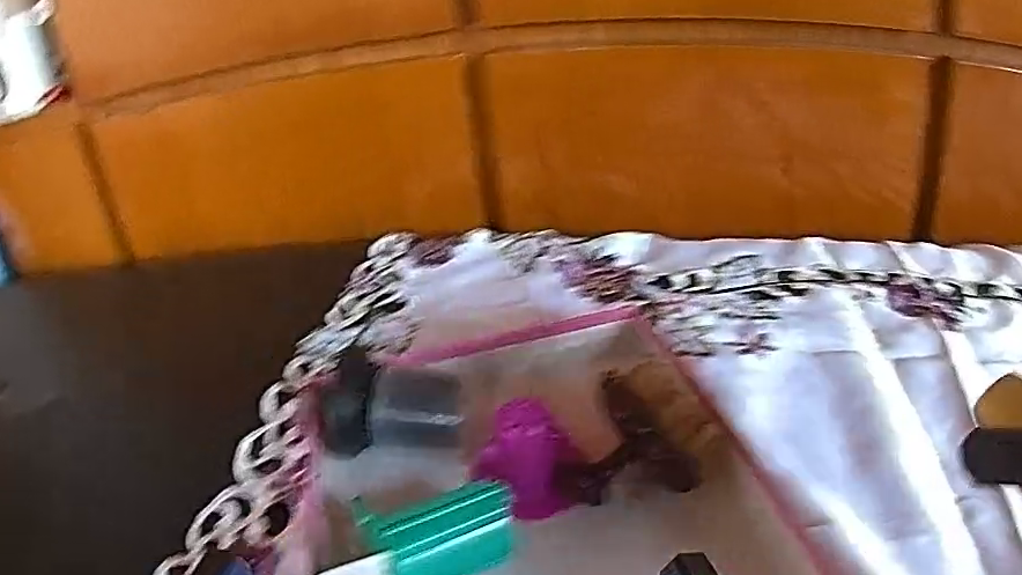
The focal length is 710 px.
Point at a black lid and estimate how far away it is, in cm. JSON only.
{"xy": [345, 400], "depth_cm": 33.8}
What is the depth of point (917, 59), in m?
0.434
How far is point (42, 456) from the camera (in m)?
0.427
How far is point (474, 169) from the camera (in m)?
0.573
